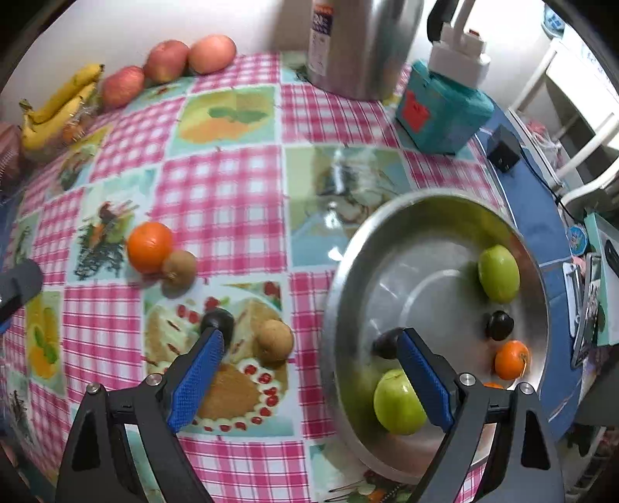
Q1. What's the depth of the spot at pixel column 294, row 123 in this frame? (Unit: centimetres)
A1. Roughly 20.9cm.

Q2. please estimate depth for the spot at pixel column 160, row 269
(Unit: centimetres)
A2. I'd say 14.8cm.

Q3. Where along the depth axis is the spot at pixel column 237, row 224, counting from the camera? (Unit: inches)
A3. Its depth is about 6.9in.

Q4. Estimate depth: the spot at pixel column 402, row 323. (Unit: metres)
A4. The camera is 0.163m from the spot at pixel column 402, row 323.

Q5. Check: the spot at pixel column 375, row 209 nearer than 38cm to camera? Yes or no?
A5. yes

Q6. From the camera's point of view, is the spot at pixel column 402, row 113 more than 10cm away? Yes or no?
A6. yes

